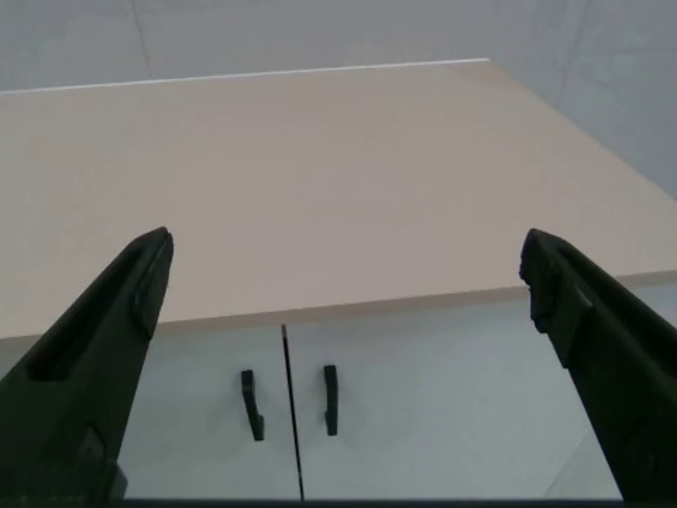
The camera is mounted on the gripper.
The cabinet door handles at <250, 404>: less than 20cm from camera? Write 1 for yes and 0 for no. 0
Check whether pixel <518, 445> lies at a greater depth than pixel <404, 388>. Write 1 for yes and 0 for no. 1
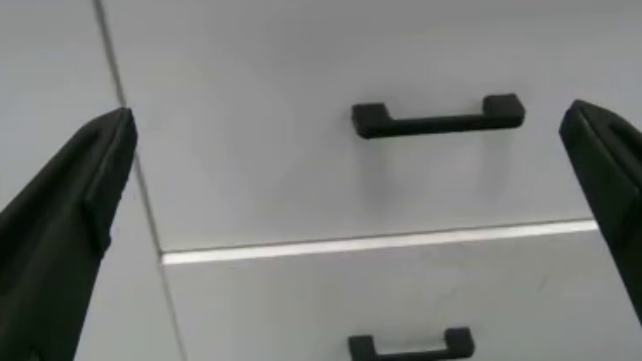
The top drawer handle at <436, 118>: less than 25cm from camera? Write 1 for yes and 0 for no. 0
Check whether pixel <531, 160> lies at a greater depth than pixel <448, 356>. Write 1 for yes and 0 for no. 0
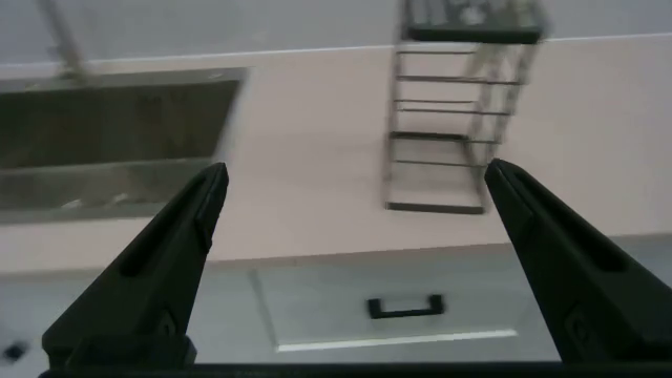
The drawer handle at <405, 313>: less than 20cm from camera? Write 1 for yes and 0 for no. 0
Check whether pixel <424, 71> lies at a greater depth than pixel <352, 265>. Write 1 for yes and 0 for no. 1
